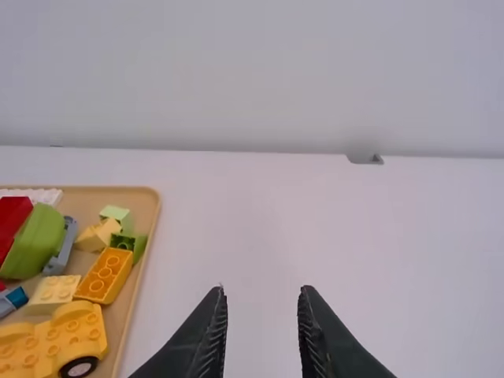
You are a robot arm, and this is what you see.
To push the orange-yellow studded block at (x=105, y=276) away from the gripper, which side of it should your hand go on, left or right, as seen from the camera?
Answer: Right.
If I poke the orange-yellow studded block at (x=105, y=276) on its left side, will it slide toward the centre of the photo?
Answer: Yes.
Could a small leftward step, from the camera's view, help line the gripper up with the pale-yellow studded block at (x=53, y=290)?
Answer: Yes.
